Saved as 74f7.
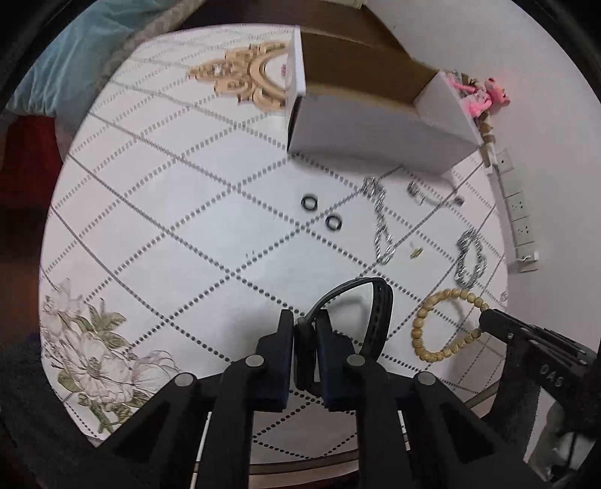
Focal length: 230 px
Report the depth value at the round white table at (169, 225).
Around 6.3 in.
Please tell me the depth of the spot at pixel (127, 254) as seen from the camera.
Around 5.8 in.
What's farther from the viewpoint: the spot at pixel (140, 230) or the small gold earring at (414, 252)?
The small gold earring at (414, 252).
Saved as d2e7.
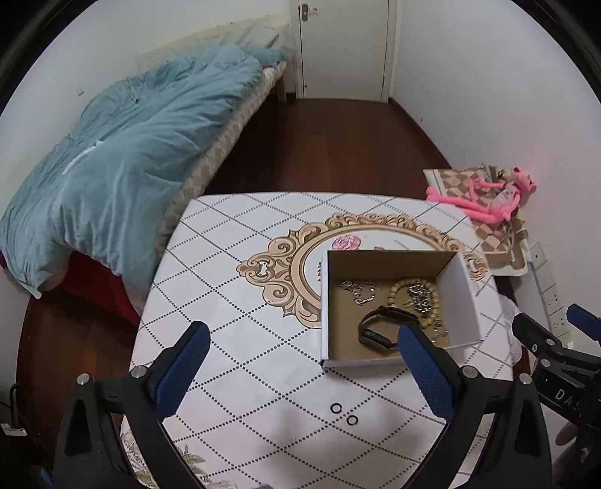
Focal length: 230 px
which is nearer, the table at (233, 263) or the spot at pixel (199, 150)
The table at (233, 263).
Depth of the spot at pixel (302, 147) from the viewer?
Around 53.1 in.
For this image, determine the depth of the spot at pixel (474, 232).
Around 14.0 in.
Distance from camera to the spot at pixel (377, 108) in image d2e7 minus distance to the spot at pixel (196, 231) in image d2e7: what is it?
Around 56.3 in.
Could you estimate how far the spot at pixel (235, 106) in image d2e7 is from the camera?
Around 26.1 in.
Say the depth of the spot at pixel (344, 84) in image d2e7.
Around 70.3 in.
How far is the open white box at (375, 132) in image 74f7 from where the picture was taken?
Around 6.3 in.
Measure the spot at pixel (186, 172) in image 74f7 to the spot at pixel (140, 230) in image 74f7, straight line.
Around 2.4 in.
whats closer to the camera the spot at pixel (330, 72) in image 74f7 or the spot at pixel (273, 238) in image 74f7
The spot at pixel (273, 238) in image 74f7.
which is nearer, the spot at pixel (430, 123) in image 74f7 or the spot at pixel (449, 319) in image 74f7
The spot at pixel (430, 123) in image 74f7.
